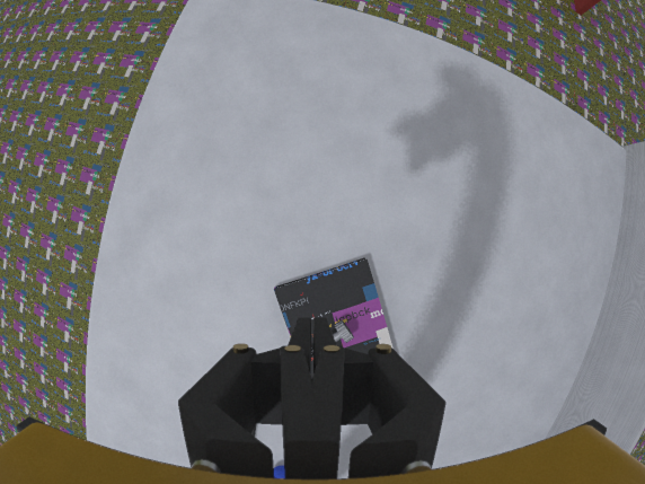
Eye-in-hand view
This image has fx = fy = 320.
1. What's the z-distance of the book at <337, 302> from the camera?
~414 mm
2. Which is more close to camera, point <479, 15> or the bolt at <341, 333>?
The bolt at <341, 333>
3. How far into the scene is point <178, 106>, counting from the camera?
~405 mm
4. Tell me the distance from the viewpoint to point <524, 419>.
~463 mm
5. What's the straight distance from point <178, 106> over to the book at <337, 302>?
~359 mm
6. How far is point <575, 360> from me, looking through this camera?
~462 mm
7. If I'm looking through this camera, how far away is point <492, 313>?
~444 mm
